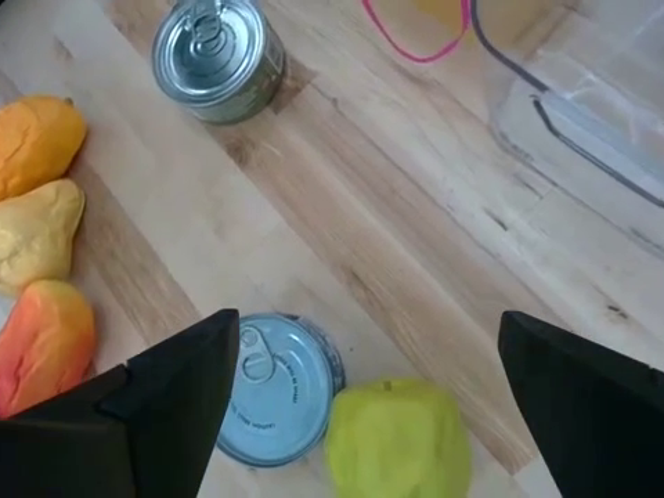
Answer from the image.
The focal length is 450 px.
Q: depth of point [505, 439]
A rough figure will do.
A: 10 inches
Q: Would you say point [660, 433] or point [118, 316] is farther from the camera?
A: Point [118, 316]
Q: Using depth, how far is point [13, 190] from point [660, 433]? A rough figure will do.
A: 15 inches
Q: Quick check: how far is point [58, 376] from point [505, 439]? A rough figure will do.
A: 11 inches
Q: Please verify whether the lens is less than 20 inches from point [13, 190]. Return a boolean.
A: True
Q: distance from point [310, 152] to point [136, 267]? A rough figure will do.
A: 6 inches
